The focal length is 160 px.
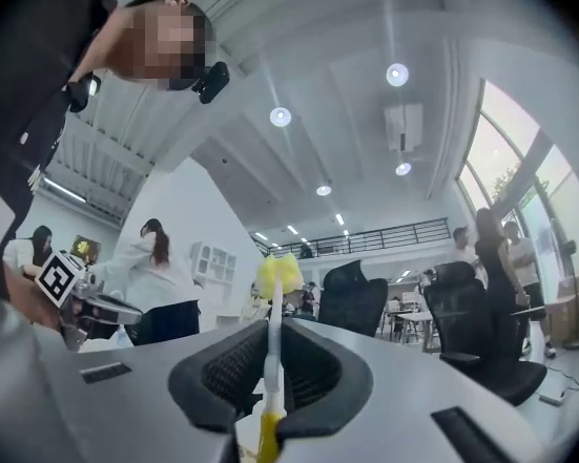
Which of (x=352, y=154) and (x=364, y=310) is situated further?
(x=352, y=154)

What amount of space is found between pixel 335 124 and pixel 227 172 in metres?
4.35

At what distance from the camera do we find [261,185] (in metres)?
6.61

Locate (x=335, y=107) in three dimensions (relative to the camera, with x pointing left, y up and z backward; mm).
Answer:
(-1333, 3478, -3797)

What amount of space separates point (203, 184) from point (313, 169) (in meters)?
4.14

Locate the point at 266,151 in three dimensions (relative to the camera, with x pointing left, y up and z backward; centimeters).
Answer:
(78.3, 283.1, -526.0)

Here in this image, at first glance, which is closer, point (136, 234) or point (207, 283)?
point (136, 234)

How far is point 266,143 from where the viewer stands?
4.97 metres

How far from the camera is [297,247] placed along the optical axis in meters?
7.26

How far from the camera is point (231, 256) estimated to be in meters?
3.34

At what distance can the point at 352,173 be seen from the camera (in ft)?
18.97

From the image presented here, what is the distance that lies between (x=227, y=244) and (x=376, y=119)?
5.37 meters

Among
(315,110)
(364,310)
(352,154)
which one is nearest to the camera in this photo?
(364,310)

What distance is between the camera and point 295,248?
7301 millimetres

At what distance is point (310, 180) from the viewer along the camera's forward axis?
6364mm

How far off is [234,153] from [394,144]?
5.22 m

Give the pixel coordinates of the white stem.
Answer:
(273, 332)

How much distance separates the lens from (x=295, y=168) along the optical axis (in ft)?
19.43
